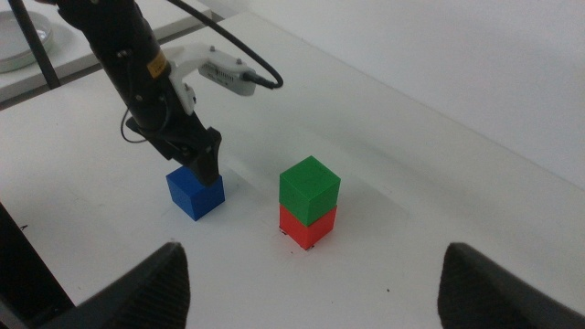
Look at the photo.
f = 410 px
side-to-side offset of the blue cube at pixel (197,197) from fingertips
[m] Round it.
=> Left by 0.13 m
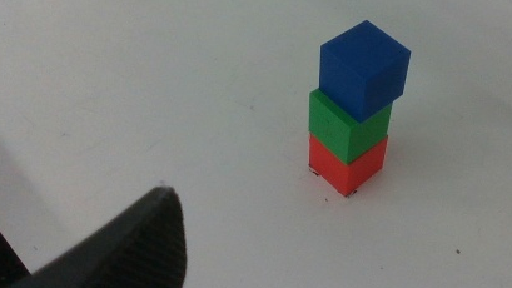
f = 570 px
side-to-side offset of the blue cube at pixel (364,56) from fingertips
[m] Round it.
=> Right by 0.02 m
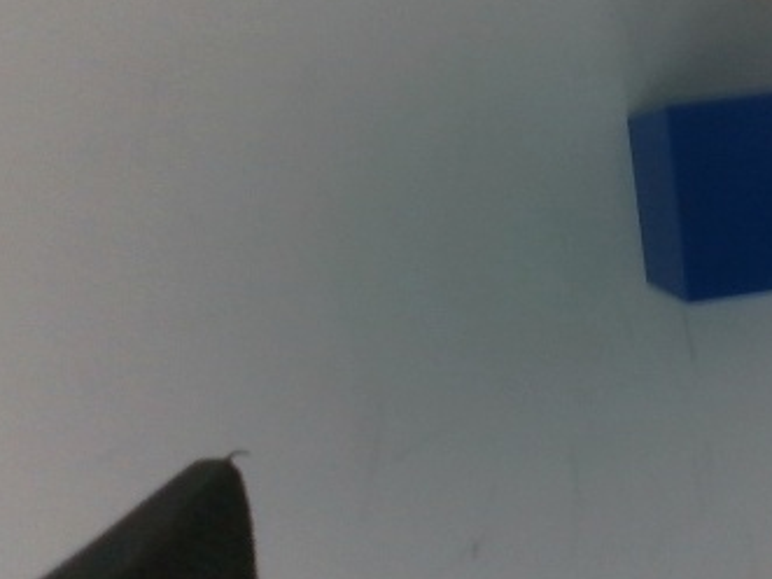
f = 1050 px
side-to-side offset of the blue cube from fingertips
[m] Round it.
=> Right by 0.05 m
